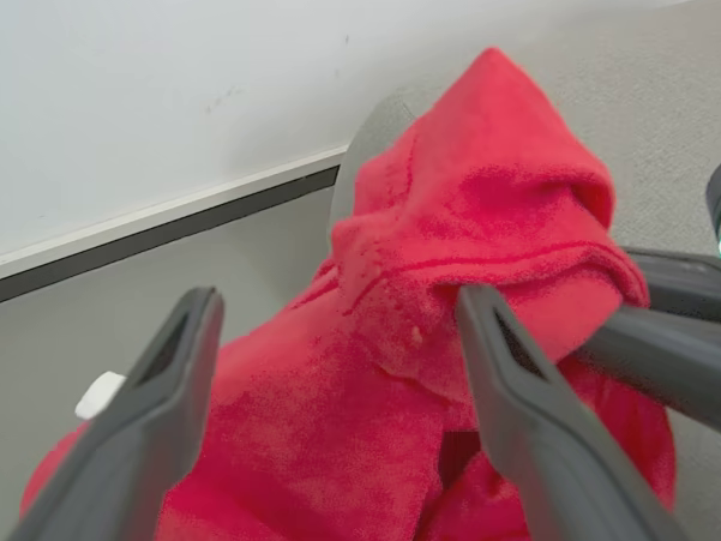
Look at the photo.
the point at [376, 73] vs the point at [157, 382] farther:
The point at [376, 73].
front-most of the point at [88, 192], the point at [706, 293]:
The point at [706, 293].
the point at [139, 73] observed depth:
25.2 inches.
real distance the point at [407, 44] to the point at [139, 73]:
16.6 inches.
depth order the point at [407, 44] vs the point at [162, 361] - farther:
The point at [407, 44].
